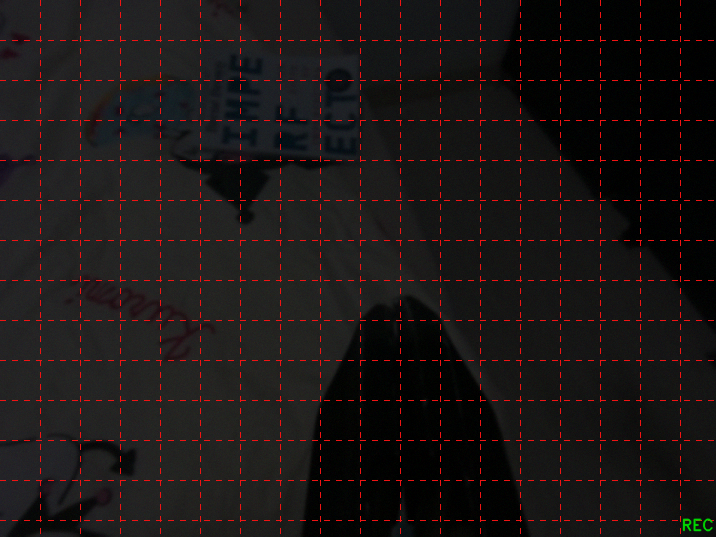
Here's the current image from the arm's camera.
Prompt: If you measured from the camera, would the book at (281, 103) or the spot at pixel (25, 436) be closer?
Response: The spot at pixel (25, 436).

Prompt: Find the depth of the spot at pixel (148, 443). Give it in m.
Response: About 0.353 metres.

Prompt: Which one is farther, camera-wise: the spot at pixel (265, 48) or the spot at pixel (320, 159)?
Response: The spot at pixel (265, 48).

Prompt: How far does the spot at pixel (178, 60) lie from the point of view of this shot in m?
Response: About 0.604 metres.

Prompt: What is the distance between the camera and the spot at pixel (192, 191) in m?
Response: About 0.476 metres.

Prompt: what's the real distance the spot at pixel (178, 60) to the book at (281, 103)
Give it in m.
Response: About 0.167 metres.

